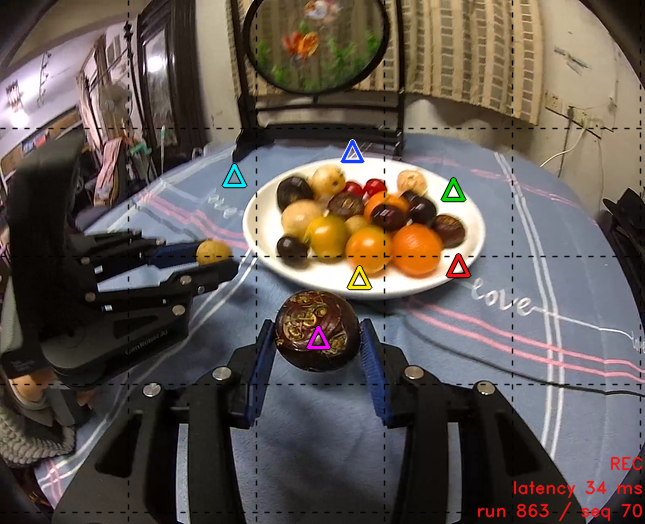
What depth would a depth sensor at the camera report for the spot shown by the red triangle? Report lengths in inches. 7.3 inches or so.
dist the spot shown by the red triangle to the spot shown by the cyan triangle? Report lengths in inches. Just about 15.2 inches.
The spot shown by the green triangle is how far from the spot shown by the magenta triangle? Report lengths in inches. 10.5 inches or so.
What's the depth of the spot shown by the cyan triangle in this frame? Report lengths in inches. Depth: 16.1 inches.
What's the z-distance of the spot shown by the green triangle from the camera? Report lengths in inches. Estimated at 10.6 inches.
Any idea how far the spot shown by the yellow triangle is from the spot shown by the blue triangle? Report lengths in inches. Roughly 14.0 inches.
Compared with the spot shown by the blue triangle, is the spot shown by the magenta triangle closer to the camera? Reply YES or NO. YES
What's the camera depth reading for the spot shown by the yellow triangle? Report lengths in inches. 8.3 inches from the camera.
